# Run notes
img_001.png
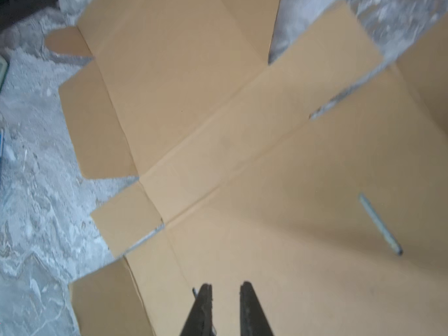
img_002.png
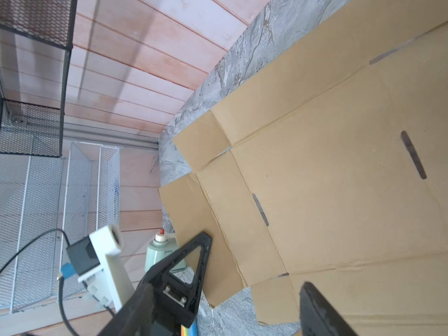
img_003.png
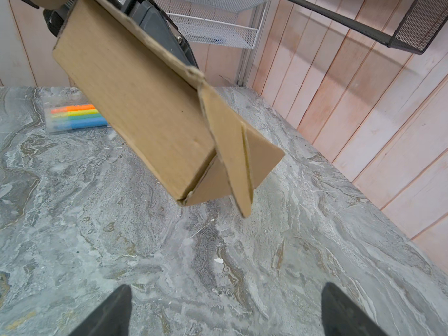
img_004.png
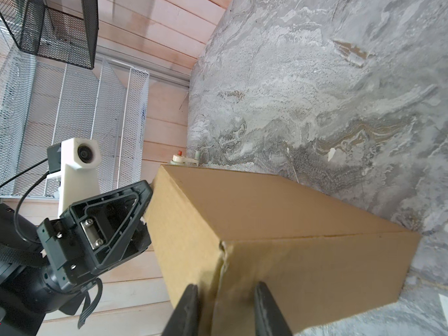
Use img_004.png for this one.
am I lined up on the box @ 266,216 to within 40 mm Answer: yes
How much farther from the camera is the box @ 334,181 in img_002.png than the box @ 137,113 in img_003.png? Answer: 86 mm
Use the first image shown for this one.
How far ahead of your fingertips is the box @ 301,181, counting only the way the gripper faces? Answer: 76 mm
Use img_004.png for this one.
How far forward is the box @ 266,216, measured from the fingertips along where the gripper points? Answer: 33 mm
